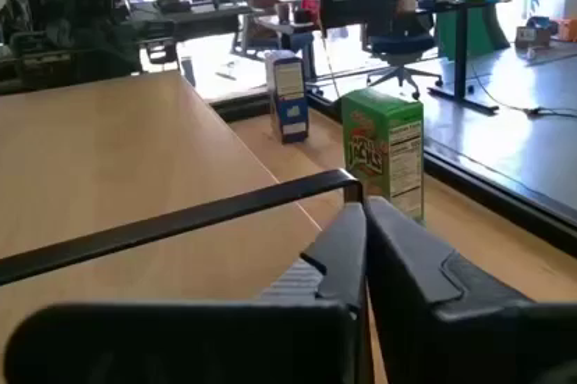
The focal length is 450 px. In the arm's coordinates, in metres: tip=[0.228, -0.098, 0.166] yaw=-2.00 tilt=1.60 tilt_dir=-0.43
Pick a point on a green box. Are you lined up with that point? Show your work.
Green box: at (381, 117)
Spot straight below the gripper: (371, 327)
Offset right in the image ≈ 0.033 m
Offset up in the image ≈ 0.276 m
Image right, in the arm's axes = (cos(yaw), sin(yaw)) = (cos(-2.00), sin(-2.00)) = (-0.416, -0.909)
Image up, in the arm's axes = (-sin(yaw), cos(yaw)) = (0.909, -0.416)
Move = offset right × image right + offset up × image up = 0.033 × (-0.416, -0.909) + 0.276 × (0.909, -0.416) = (0.237, -0.145) m
Goal = tip + move = (0.228, -0.098) + (0.237, -0.145) = (0.465, -0.243) m
Distance to move = √(0.237² + (-0.145)²) = 0.278 m
Lined up (within 0.02 m)? 0.278 ≥ 0.02, so no
